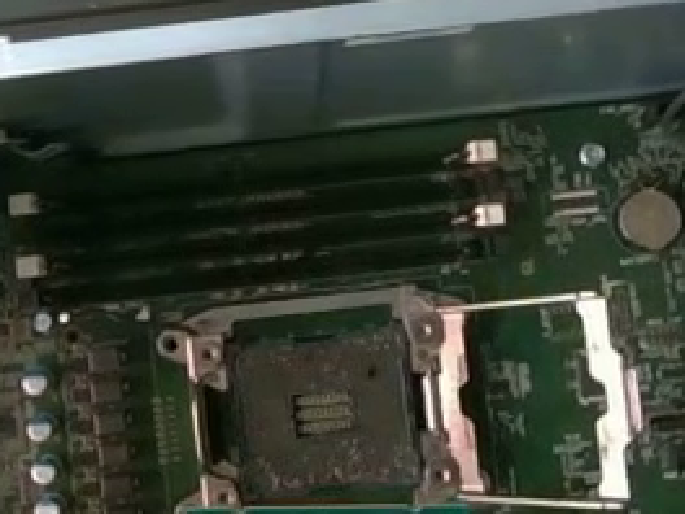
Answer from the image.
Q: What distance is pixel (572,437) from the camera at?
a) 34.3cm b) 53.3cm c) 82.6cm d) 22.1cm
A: a) 34.3cm
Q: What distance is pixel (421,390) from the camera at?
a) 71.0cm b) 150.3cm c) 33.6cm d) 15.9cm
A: c) 33.6cm
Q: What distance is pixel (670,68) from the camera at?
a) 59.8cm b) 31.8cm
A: b) 31.8cm
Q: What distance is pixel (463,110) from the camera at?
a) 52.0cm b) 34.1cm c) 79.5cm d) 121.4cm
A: b) 34.1cm
